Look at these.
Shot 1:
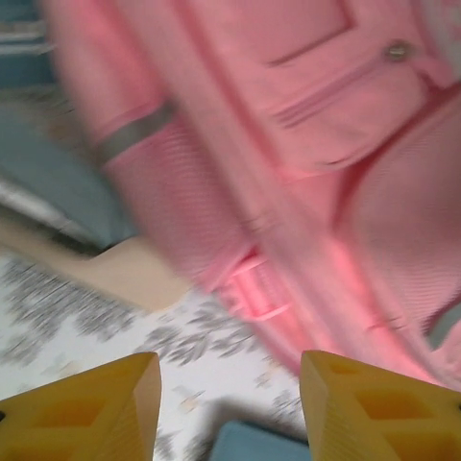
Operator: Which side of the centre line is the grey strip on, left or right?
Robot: Left.
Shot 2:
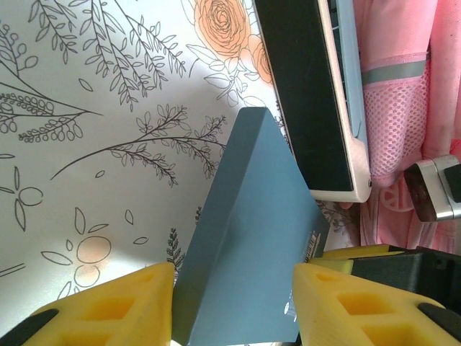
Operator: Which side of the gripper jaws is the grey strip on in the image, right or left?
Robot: Right.
